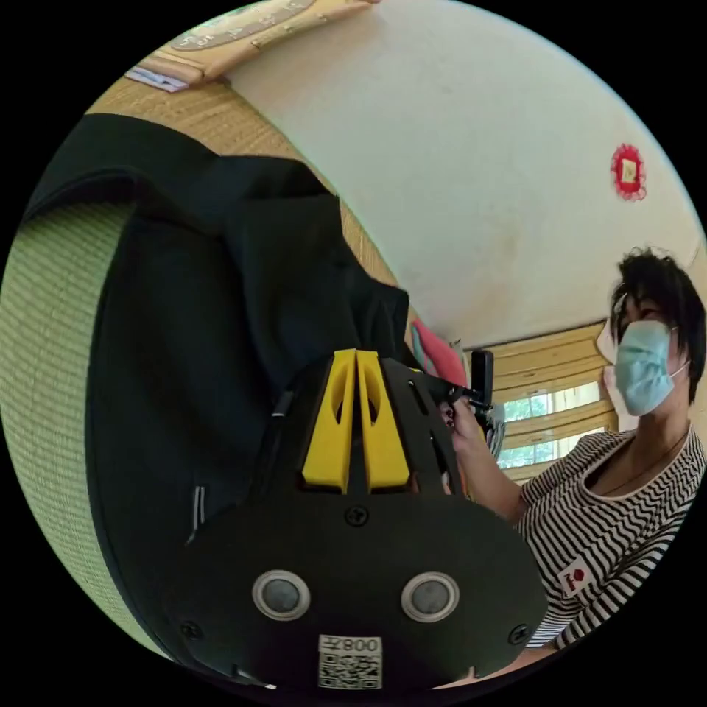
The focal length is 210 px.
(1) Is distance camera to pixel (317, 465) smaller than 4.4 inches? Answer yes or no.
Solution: yes
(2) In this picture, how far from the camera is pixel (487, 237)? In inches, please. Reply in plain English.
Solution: In this image, the depth of pixel (487, 237) is roughly 20.7 inches.
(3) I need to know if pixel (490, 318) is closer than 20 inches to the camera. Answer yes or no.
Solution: no
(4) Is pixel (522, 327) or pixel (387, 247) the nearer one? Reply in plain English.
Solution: Between pixel (522, 327) and pixel (387, 247), the one more in the foreground is pixel (387, 247).
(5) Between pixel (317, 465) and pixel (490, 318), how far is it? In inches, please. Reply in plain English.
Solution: As the crow flies, pixel (490, 318) to pixel (317, 465) is 52.0 inches.
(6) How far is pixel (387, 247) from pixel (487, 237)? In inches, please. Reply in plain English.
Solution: Pixel (387, 247) and pixel (487, 237) sit about 13.5 inches from each other.
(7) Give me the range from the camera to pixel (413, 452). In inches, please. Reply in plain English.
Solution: Along the camera's viewing axis, pixel (413, 452) is 2.7 inches out.
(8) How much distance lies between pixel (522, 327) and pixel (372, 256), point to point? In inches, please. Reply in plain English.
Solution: Measured point to point, pixel (522, 327) and pixel (372, 256) are 49.9 inches apart.
